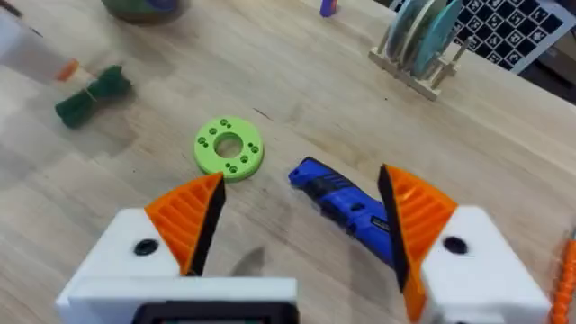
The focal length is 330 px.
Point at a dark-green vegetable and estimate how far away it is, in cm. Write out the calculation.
Pixel: (93, 94)
Endpoints: (61, 118), (123, 75)
Apparent span = √((123 − 61)² + (118 − 75)²) = 75 px
True span ≈ 9.4 cm
Distance from the camera = focal length × true span / apparent span = 330 × 9.4 / 75 = 41.4 cm
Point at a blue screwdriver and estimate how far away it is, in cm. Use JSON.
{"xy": [337, 198], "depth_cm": 36.7}
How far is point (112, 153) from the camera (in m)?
0.43
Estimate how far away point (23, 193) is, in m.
0.39
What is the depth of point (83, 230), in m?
0.38
